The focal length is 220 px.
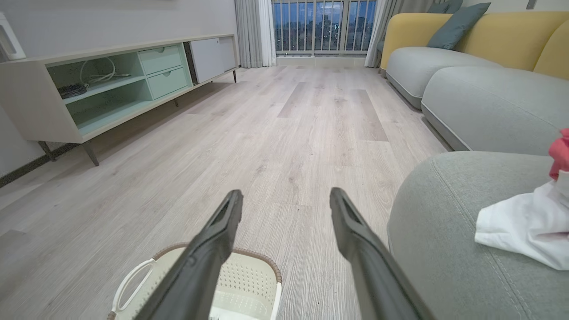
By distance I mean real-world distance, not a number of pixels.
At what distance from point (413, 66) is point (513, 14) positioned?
2.513ft

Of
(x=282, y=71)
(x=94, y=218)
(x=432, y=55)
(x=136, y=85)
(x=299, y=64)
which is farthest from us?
(x=299, y=64)

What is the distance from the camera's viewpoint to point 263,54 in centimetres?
366.2

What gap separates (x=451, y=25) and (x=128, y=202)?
3042 mm

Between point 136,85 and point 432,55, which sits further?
point 432,55

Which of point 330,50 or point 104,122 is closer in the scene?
point 104,122

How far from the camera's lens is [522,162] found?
0.394 meters

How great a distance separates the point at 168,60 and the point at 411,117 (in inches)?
70.89

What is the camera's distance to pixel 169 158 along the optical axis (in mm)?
1214

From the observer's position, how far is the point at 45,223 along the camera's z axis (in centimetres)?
81.9

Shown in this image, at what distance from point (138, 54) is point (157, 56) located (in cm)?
16.0

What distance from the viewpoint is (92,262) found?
0.671 metres

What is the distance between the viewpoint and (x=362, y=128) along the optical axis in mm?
1471

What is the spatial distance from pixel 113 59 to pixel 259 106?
1.043 metres

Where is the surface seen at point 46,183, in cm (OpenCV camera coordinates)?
(-117.3, 10.8, 105.0)

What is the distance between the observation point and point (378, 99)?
202.1cm

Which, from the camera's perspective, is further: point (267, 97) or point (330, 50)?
point (330, 50)

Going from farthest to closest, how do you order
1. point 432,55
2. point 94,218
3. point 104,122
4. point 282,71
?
point 282,71
point 432,55
point 104,122
point 94,218

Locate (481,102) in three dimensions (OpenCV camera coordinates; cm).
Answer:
(84.0, -25.4, 92.4)

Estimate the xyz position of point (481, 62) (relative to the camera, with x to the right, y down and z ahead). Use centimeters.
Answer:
(135.6, -68.6, 148.2)

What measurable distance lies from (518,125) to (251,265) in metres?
0.953

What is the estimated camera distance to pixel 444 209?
362 millimetres

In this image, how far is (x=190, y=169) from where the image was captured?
1106 mm
